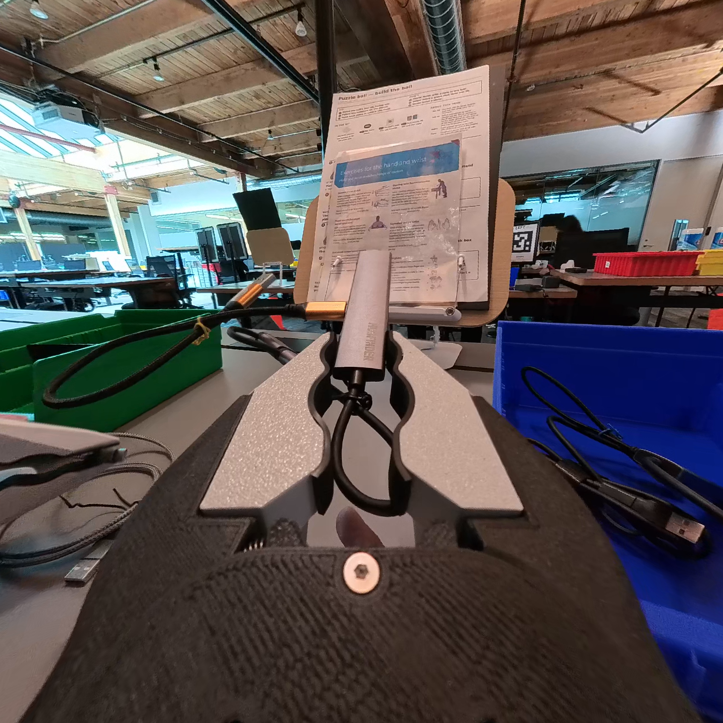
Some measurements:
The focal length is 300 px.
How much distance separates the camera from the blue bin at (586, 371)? 34 cm
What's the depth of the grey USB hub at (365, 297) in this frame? 15 cm
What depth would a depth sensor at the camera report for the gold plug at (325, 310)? 16 cm
